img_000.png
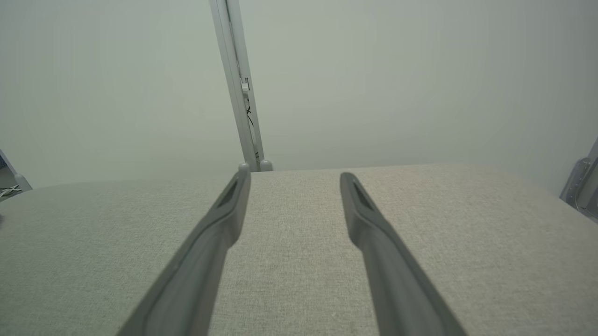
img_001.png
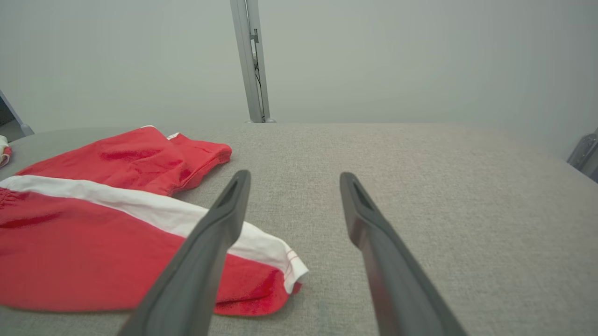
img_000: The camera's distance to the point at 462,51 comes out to fifty-five centimetres.
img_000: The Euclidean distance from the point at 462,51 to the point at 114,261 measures eighty centimetres.
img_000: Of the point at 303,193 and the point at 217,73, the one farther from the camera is the point at 217,73.
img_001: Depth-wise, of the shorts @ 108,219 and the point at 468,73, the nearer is the shorts @ 108,219.
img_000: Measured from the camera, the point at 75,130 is seventy-five centimetres away.
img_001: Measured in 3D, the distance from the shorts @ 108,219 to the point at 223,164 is fourteen centimetres.
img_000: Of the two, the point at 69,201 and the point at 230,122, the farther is the point at 230,122.
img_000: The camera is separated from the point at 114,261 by twenty-six centimetres.
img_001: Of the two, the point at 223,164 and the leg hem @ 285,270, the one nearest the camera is the leg hem @ 285,270.
